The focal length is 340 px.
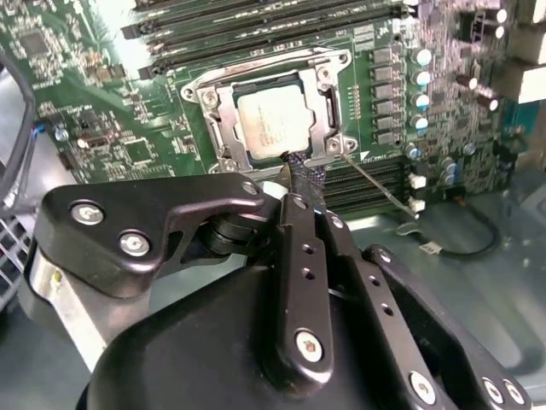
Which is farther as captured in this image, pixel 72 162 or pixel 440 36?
pixel 72 162

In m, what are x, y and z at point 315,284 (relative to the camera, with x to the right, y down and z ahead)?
(0.010, 0.019, 0.080)

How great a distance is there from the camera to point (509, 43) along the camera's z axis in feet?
0.636

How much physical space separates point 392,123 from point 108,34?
0.177m

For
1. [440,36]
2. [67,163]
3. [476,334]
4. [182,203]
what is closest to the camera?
[182,203]

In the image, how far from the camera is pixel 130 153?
0.224 meters

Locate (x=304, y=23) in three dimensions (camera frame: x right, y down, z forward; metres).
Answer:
(0.018, -0.099, 0.185)

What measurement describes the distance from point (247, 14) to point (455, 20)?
4.61 inches

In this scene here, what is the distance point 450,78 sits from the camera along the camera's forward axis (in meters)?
0.206

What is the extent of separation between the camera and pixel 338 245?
10.9 cm

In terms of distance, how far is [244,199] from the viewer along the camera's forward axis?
10.9cm

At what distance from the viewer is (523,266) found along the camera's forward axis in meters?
0.196

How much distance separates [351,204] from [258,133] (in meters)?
0.091

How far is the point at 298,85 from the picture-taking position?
0.651 ft

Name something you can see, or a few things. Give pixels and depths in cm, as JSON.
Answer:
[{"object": "cpu cover", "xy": [328, 103], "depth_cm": 20.7}, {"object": "thin locking lever", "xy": [376, 184], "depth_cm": 24.0}]

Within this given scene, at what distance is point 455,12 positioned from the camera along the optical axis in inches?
7.35

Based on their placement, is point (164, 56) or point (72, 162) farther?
point (72, 162)

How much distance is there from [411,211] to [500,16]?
0.411ft
